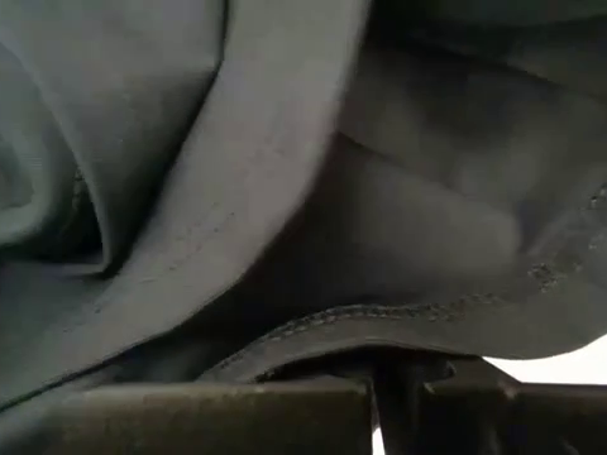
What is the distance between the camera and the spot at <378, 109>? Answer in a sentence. Seen from the camera, the spot at <378, 109> lies at a depth of 11.2 centimetres.
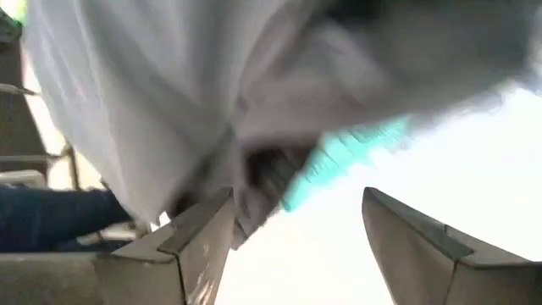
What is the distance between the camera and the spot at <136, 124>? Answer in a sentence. Seen from the camera, the spot at <136, 124> lies at a depth of 18.2 centimetres.
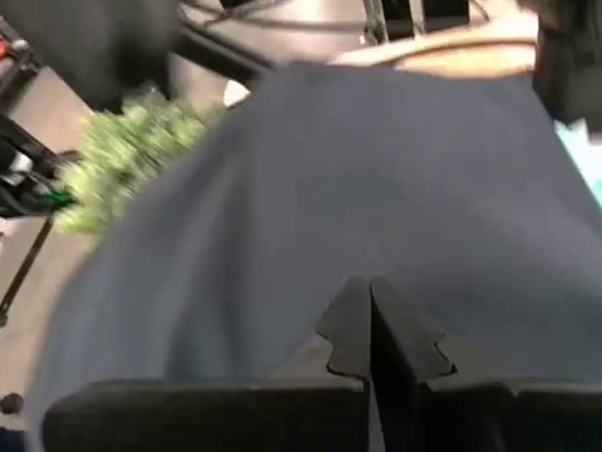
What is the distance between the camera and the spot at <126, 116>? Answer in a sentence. Seen from the camera, the spot at <126, 116> lies at a depth of 28.8 centimetres.
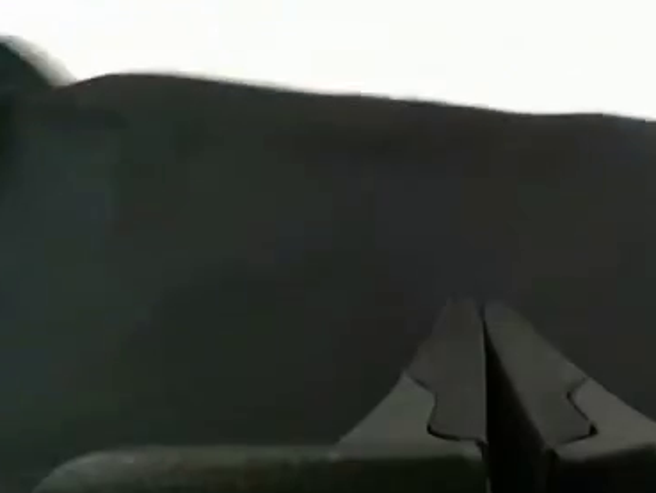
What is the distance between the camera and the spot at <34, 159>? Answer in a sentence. Seen from the camera, the spot at <34, 159> lies at a depth of 16.6 centimetres.
